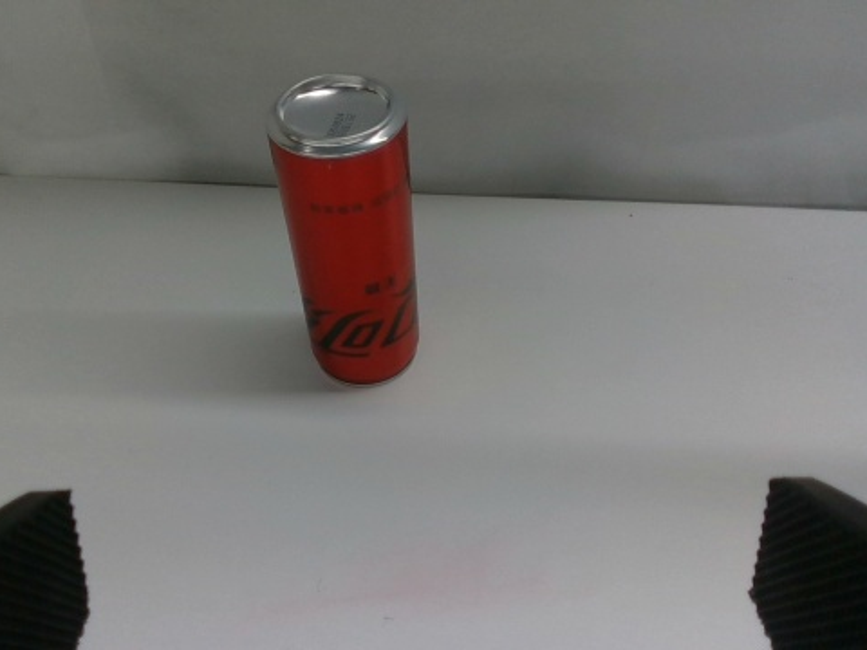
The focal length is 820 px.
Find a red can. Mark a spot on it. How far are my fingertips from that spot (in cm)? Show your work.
Where the fingertips would meet: pixel (432, 549), depth ≈ 11.9 cm
Red can: pixel (340, 145), depth ≈ 31.7 cm
Ahead = object depth − fingertip depth = 31.7 − 11.9 = 19.8 cm
Right of the fingertips ≈ -2.3 cm
Down from the fingertips ≈ -10.3 cm
Total distance = √(ahead² + right² + down²) = √(19.8² + (-2.3)² + (-10.3)²) = 22.4 cm
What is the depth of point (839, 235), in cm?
48.2
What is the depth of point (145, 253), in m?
0.509
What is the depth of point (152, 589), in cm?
35.0
